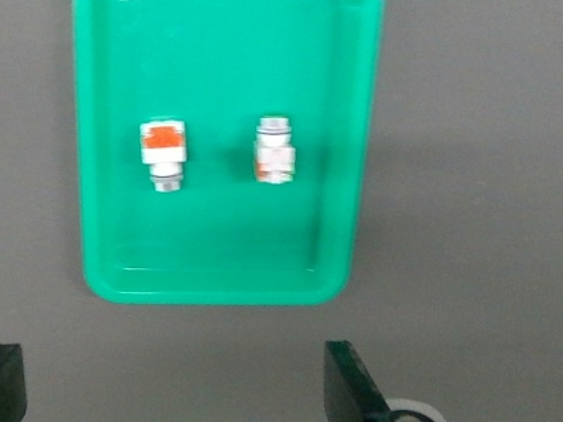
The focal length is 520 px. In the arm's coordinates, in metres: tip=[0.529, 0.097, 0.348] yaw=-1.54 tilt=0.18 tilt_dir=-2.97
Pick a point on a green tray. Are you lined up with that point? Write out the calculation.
Green tray: at (214, 40)
Spot straight below the gripper: (188, 150)
Offset right in the picture ≈ 0.027 m
Offset up in the picture ≈ 0.104 m
Picture right, in the arm's axes = (cos(yaw), sin(yaw)) = (cos(-1.54), sin(-1.54)) = (0.031, -1.000)
Picture up, in the arm's axes = (-sin(yaw), cos(yaw)) = (1.000, 0.031)
Move = offset right * picture right + offset up * picture up = 0.027 * (0.031, -1.000) + 0.104 * (1.000, 0.031) = (0.105, -0.024) m
New position = tip + move = (0.529, 0.097) + (0.105, -0.024) = (0.634, 0.073) m
Length of the move = sqrt(0.105^2 + (-0.024)^2) = 0.108 m
Lined up (within 0.02 m)? 0.108 >= 0.02, so no
